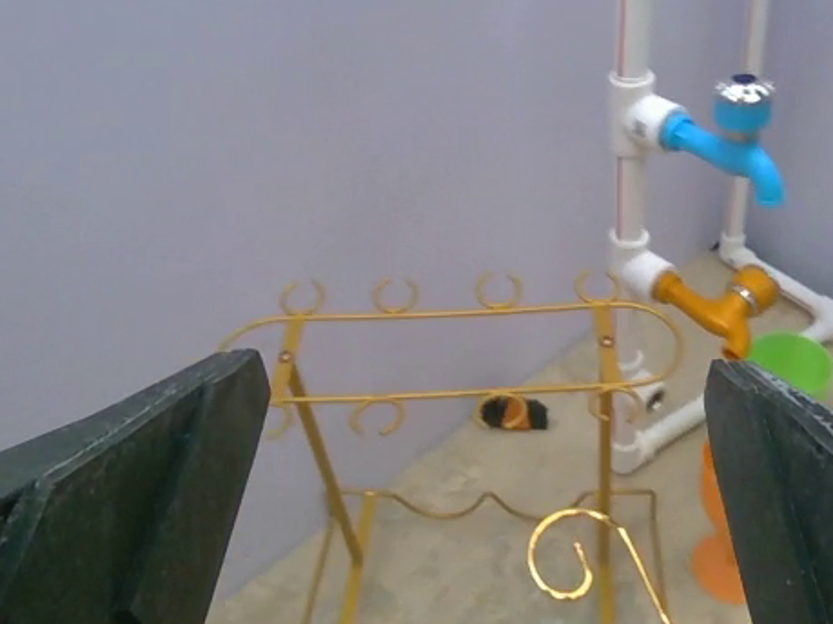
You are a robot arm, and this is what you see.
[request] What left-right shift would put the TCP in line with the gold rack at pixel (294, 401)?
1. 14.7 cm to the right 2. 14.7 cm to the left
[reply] 2
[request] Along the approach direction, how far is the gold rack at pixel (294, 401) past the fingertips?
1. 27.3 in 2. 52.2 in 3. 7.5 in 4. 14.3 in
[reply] 3
